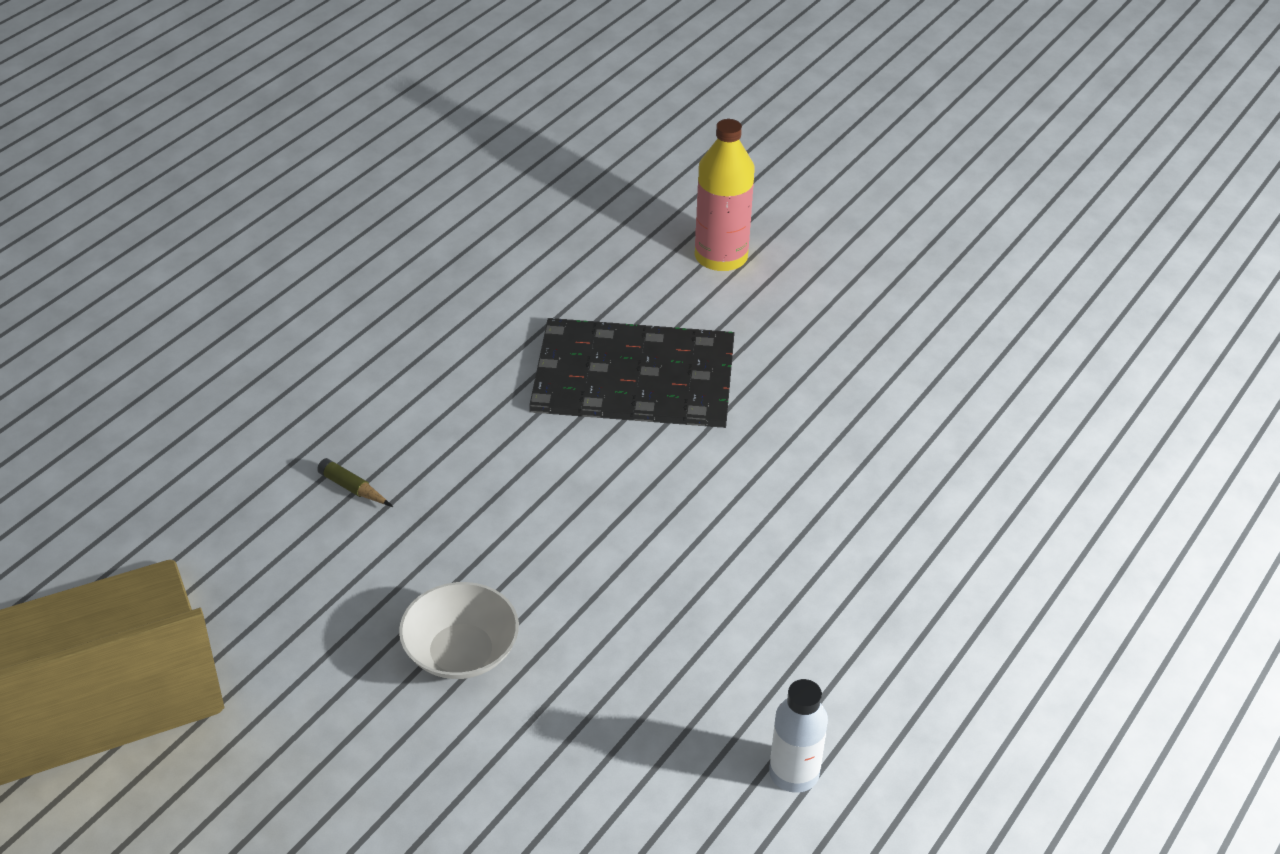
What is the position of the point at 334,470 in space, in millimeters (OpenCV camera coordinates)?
(-330, 47, 1859)

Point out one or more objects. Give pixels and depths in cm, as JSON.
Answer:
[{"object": "bottle", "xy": [798, 738], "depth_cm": 153.6}]

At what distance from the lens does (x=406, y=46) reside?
2502mm

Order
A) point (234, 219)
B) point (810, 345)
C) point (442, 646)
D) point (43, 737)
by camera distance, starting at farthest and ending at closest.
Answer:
point (234, 219)
point (810, 345)
point (442, 646)
point (43, 737)

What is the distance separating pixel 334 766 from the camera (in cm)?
160.7

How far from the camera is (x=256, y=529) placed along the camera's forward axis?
1820mm

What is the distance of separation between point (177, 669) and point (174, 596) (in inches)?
7.93

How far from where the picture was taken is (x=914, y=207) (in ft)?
7.36

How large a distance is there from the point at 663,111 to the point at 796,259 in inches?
14.34

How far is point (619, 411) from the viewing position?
1.94 meters

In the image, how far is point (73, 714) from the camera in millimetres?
1537

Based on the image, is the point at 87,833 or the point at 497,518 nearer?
the point at 87,833

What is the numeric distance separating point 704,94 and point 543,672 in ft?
3.41

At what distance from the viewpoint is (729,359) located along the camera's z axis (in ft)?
6.59

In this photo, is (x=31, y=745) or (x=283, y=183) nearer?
(x=31, y=745)

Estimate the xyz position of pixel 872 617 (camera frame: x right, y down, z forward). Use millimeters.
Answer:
(236, 194, 1746)

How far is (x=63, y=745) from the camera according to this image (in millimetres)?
1574

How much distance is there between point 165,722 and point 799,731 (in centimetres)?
59.5
